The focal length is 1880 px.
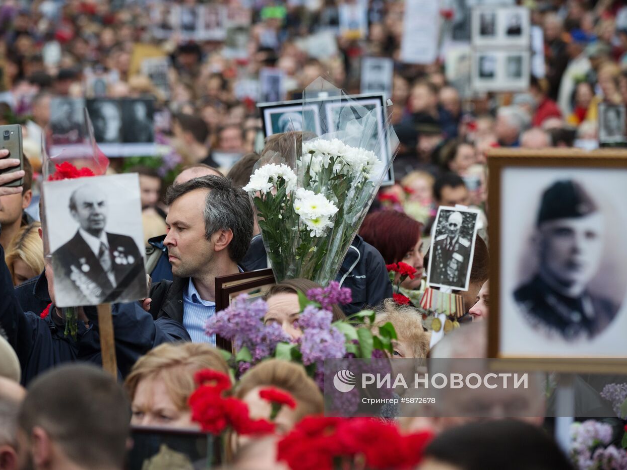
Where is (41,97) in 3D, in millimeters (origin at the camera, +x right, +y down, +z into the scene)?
(-3287, -1657, 22800)

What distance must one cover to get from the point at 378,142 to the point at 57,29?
1321 inches

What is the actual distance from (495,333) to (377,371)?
1768 mm

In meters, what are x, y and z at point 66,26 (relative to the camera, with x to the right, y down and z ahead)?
(-5.50, -4.64, 42.03)

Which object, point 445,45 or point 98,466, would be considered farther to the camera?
point 445,45

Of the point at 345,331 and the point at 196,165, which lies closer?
the point at 345,331

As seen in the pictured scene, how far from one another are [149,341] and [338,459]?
2.71 meters

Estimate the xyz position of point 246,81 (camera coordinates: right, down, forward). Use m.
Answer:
(-1.09, -2.52, 30.90)

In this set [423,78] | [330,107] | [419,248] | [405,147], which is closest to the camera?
[330,107]

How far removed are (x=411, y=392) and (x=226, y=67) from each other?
2765cm

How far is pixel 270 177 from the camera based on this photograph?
7.83 meters

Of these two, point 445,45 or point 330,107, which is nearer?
point 330,107

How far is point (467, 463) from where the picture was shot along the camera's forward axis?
4190mm

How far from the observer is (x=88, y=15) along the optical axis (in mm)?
44531

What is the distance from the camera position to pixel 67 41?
39.1m

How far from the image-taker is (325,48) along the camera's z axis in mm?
33968

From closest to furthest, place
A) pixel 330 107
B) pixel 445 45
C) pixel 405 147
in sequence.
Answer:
pixel 330 107, pixel 405 147, pixel 445 45

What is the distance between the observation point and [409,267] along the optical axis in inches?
400

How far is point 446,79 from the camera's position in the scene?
29.1 meters

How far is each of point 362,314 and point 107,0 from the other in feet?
136

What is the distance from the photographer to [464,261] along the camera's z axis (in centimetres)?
885

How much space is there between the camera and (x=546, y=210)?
4.94 meters

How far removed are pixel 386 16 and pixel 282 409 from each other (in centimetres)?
3138
